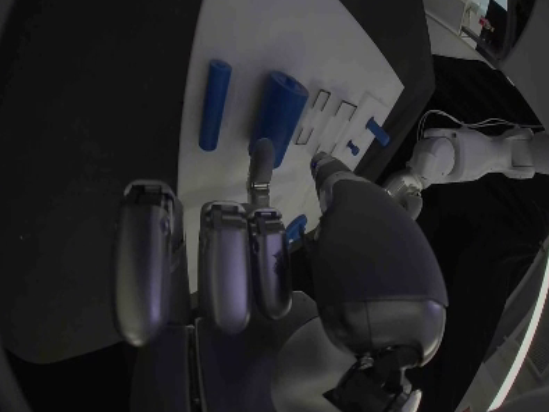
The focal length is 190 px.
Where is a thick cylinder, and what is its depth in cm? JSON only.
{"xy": [284, 114], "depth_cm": 13.0}
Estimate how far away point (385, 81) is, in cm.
26.1
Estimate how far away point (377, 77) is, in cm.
23.7
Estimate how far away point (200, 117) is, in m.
0.121
